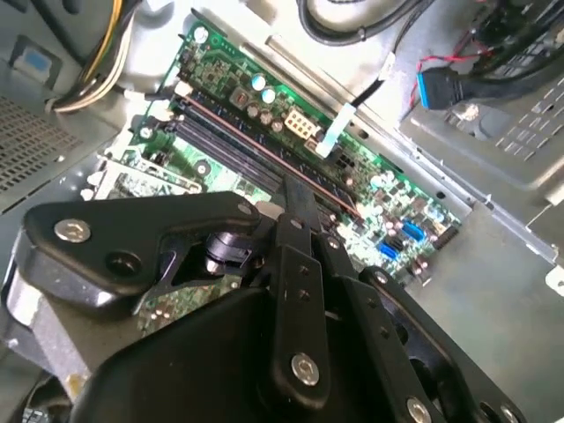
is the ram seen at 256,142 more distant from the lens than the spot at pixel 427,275 No.
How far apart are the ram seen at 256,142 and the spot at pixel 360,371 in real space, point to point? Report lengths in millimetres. It's about 160mm.
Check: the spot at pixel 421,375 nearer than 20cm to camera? Yes.
